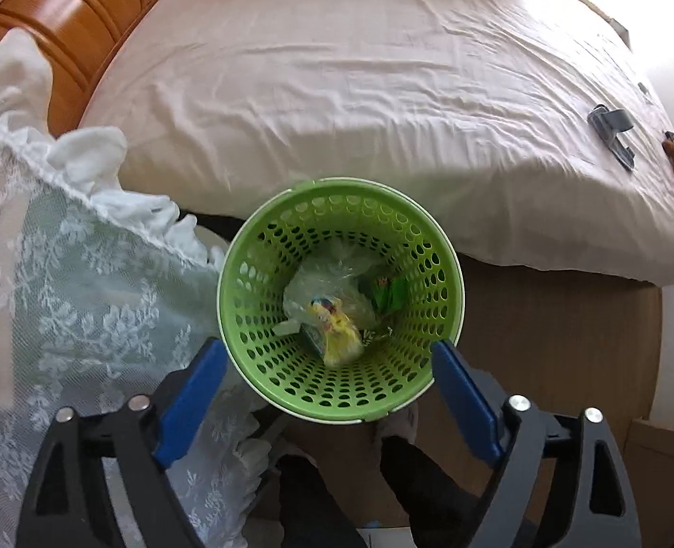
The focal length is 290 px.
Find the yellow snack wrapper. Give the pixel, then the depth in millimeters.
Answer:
(339, 333), 452 millimeters

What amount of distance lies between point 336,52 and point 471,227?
1.197 ft

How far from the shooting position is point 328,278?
44.5 cm

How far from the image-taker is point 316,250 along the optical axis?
480 millimetres

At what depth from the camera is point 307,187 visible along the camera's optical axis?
31.8 cm

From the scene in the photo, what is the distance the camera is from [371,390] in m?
0.342

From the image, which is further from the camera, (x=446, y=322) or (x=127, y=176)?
(x=127, y=176)

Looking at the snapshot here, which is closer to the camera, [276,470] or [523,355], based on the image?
[276,470]

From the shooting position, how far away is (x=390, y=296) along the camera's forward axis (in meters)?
0.487

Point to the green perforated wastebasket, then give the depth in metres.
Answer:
(258, 321), 0.385 metres

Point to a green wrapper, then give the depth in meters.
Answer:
[389, 292], 0.486 meters

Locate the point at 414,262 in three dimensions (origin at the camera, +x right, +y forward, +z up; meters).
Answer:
(0.107, 0.394, 0.015)

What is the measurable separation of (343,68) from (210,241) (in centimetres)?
34.2

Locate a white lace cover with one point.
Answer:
(72, 292)

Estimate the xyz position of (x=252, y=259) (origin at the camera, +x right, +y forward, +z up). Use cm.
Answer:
(-10.3, 34.8, 1.8)

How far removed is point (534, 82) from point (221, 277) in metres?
0.639

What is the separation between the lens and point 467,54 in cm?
38.9

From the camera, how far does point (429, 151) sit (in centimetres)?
34.8

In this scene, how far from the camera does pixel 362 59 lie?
38.4cm

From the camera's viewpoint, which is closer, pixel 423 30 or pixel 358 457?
pixel 423 30

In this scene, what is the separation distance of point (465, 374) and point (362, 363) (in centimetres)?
41.8
